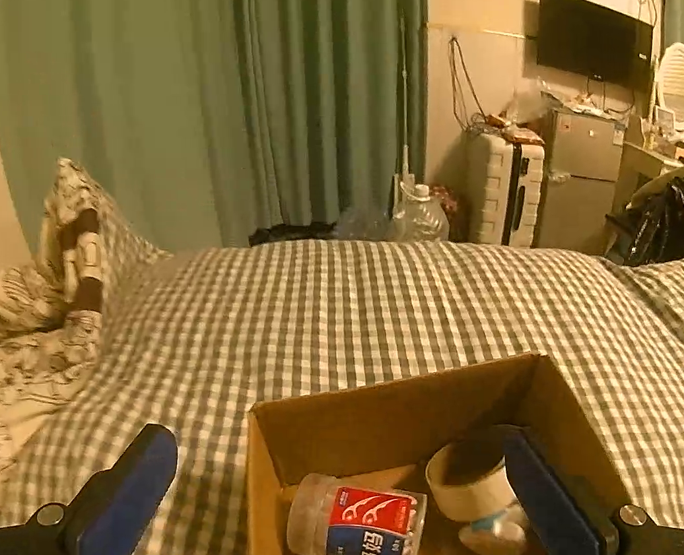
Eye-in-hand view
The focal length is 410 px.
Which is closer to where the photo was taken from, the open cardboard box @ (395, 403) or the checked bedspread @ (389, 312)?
the open cardboard box
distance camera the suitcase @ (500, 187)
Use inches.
65.6 inches
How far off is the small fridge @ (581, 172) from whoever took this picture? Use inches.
63.9 inches
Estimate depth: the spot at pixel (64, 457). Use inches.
10.3 inches
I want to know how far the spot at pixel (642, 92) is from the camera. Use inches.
65.0 inches
